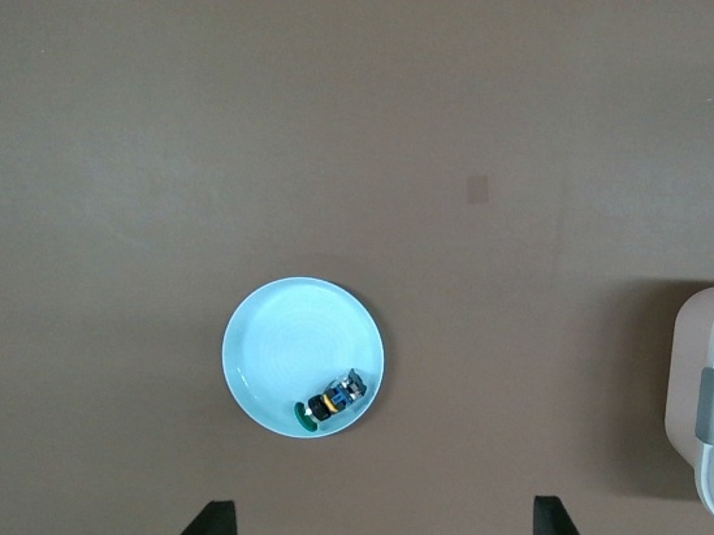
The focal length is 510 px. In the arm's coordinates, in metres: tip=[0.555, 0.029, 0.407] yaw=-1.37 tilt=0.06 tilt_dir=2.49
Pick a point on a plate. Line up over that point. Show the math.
Plate: at (280, 339)
Spot straight below the gripper: (428, 326)
Gap right in the image ≈ -0.170 m
Gap up in the image ≈ -0.012 m
Image right, in the arm's axes = (cos(yaw), sin(yaw)) = (cos(-1.37), sin(-1.37)) = (0.199, -0.980)
Image up, in the arm's axes = (-sin(yaw), cos(yaw)) = (0.980, 0.199)
Move = gap right · image right + gap up · image up = -0.170 · (0.199, -0.980) + (-0.012) · (0.980, 0.199) = (-0.046, 0.164) m
New position = tip + move = (0.555, 0.029) + (-0.046, 0.164) = (0.509, 0.193) m
Length of the move = √((-0.046)² + 0.164²) = 0.170 m
Lined up before the move (within 0.02 m)? 0.170 ≥ 0.02, so no
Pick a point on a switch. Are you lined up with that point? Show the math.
Switch: at (332, 402)
Spot straight below the gripper: (428, 326)
Gap right in the image ≈ -0.103 m
Gap up in the image ≈ -0.076 m
Image right, in the arm's axes = (cos(yaw), sin(yaw)) = (cos(-1.37), sin(-1.37)) = (0.199, -0.980)
Image up, in the arm's axes = (-sin(yaw), cos(yaw)) = (0.980, 0.199)
Move = gap right · image right + gap up · image up = -0.103 · (0.199, -0.980) + (-0.076) · (0.980, 0.199) = (-0.095, 0.086) m
New position = tip + move = (0.555, 0.029) + (-0.095, 0.086) = (0.460, 0.115) m
Length of the move = √((-0.095)² + 0.086²) = 0.128 m
Lined up (within 0.02 m)? 0.128 ≥ 0.02, so no
